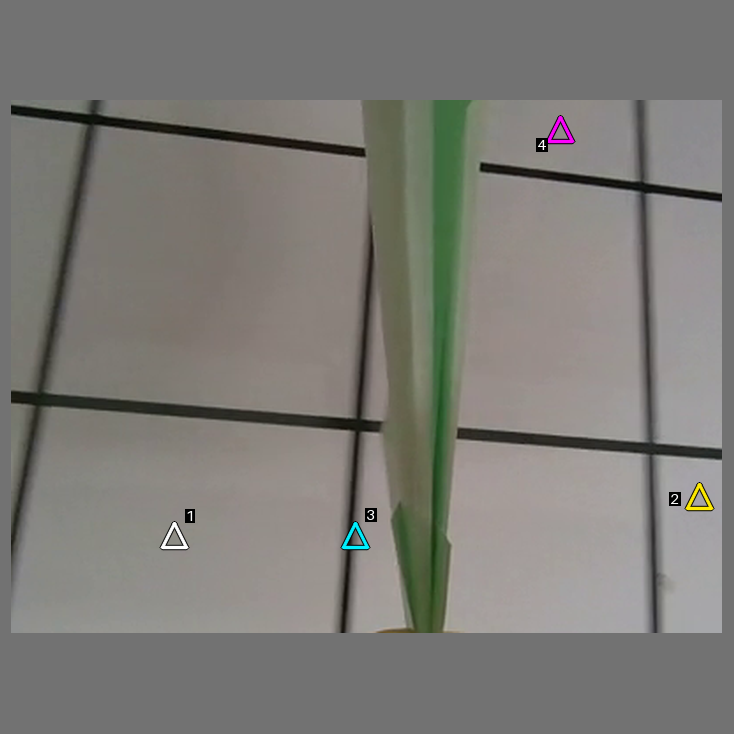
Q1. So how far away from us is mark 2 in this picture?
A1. ~226 millimetres

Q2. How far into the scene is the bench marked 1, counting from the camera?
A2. ~213 millimetres

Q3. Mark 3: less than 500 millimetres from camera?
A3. yes

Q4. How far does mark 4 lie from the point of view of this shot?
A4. ~265 millimetres

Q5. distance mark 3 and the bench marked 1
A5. ~55 millimetres

